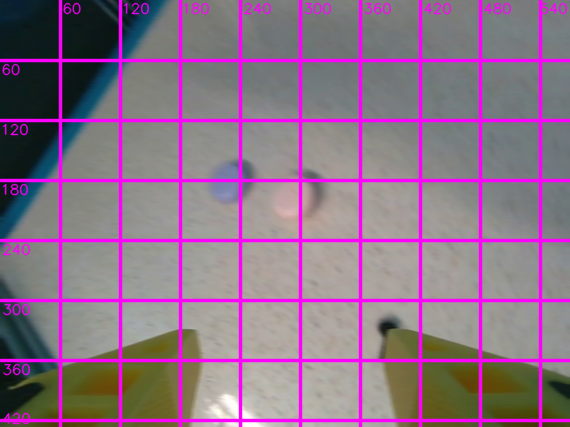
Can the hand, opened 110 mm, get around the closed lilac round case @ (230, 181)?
yes
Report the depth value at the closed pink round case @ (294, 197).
350 mm
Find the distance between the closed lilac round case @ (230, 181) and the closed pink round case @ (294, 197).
86 mm
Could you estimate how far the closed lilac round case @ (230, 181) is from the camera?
394 mm
